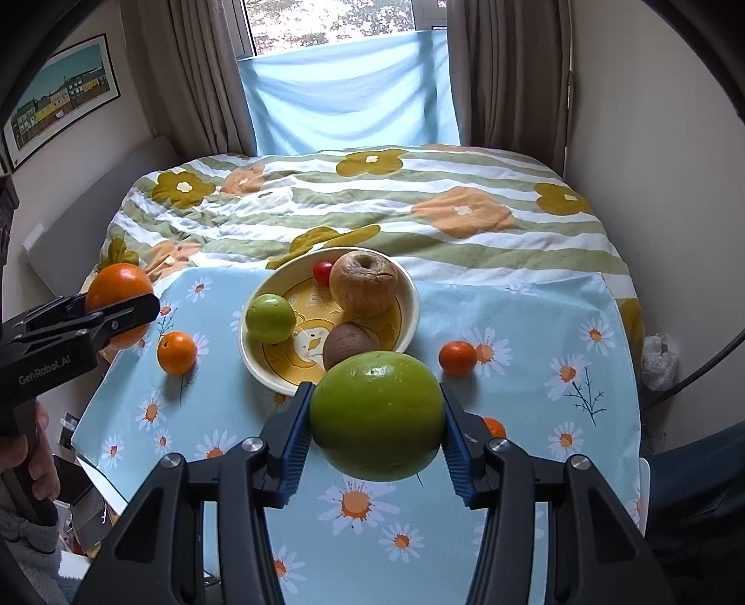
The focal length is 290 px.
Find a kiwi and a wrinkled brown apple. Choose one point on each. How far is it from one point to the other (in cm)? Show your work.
Kiwi: at (347, 347), depth ≈ 25.4 cm
Wrinkled brown apple: at (363, 284), depth ≈ 26.9 cm
Difference across the image ≈ 5.9 cm
Depth difference = 26.9 - 25.4 = 1.5 cm
Total distance = √(difference across the image² + depth difference²) = √(5.9² + 1.5²) = 6.1 cm
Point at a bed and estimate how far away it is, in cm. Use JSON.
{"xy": [373, 210], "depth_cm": 78.9}
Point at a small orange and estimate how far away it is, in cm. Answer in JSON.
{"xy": [177, 352], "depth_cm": 28.6}
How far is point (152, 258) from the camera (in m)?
0.797
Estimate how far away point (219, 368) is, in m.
0.308
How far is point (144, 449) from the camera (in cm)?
24.3
